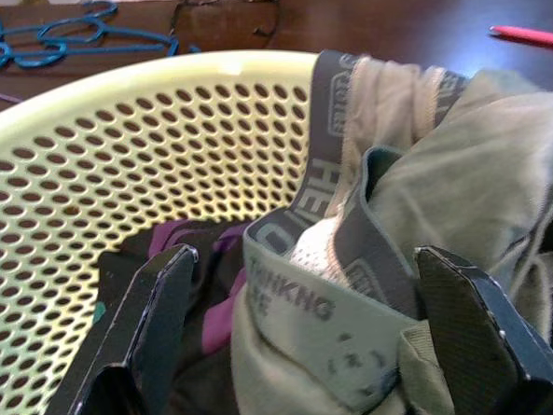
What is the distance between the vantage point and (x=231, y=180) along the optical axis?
0.290 metres

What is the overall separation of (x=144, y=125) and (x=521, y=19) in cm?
44.2

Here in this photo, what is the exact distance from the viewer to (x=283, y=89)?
234mm

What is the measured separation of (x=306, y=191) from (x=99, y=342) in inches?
6.83

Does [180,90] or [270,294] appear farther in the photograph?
[180,90]

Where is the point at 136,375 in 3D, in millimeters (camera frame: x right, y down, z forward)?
(-25, 30, 68)

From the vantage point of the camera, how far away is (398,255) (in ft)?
0.412

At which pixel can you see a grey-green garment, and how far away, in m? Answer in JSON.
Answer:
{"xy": [443, 193], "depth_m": 0.139}

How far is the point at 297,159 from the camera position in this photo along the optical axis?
260mm

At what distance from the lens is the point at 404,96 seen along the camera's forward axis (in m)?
0.189

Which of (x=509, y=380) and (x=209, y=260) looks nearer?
(x=509, y=380)

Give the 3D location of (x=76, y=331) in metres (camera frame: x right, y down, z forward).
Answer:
(-0.139, 0.086, 0.266)

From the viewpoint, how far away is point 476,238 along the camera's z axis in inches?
4.94

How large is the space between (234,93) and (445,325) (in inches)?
7.43

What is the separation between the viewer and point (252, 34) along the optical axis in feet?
1.539

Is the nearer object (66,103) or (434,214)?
(434,214)

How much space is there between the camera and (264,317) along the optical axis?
15.8cm

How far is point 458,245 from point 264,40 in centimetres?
39.7
